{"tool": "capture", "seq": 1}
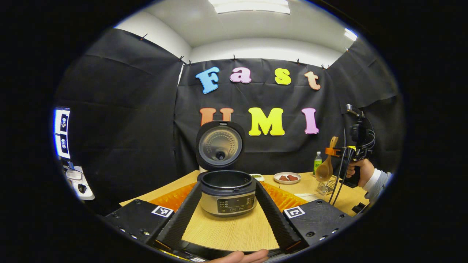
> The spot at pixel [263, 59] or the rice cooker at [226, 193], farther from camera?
The spot at pixel [263, 59] is the more distant one.
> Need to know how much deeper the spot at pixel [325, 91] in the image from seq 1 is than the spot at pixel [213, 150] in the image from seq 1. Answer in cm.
By about 37.3 cm.
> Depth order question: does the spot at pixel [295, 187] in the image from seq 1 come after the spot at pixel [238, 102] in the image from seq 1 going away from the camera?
No
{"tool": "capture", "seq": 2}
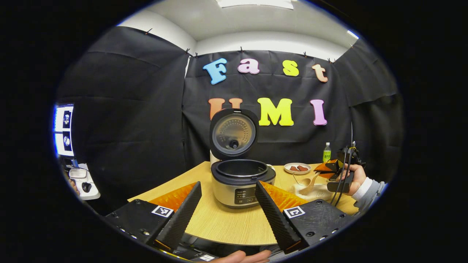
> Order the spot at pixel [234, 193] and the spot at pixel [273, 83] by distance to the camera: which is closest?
The spot at pixel [234, 193] is closer to the camera.
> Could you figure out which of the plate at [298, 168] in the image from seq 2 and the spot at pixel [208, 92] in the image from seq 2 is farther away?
The spot at pixel [208, 92] in the image from seq 2 is deeper.
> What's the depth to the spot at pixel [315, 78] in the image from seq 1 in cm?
Close to 91.0 cm.
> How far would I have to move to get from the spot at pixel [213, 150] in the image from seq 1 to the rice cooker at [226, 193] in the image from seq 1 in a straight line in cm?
The distance is about 25.0 cm.
